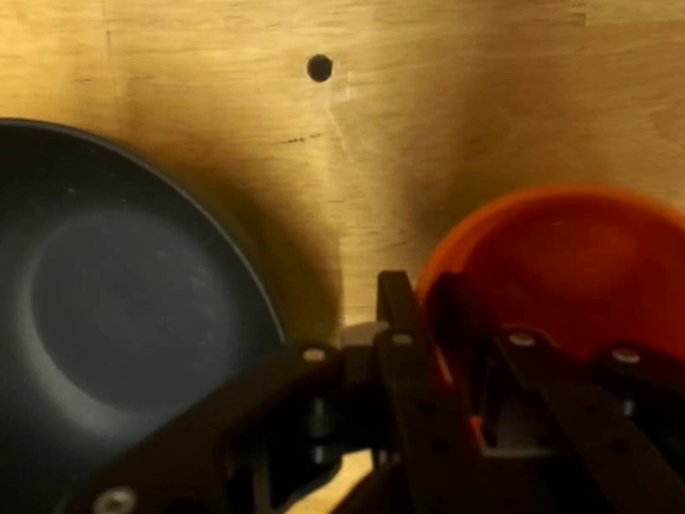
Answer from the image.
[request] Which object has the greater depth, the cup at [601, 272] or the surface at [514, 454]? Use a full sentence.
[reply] Comparing the cup at [601, 272] with the surface at [514, 454], the object at greater depth is the cup at [601, 272].
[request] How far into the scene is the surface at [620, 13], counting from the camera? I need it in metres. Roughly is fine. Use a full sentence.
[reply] The distance from the camera to the surface at [620, 13] is 0.20 metres.
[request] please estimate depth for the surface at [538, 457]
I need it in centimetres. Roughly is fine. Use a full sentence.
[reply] The distance between the lens and the surface at [538, 457] is 10 centimetres.
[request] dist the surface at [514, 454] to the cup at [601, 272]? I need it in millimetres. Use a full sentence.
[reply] The distance from the surface at [514, 454] to the cup at [601, 272] is 117 millimetres.
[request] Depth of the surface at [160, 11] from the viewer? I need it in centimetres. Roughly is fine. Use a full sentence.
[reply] In this image, the depth of the surface at [160, 11] is roughly 22 centimetres.
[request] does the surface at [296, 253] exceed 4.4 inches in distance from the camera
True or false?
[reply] True
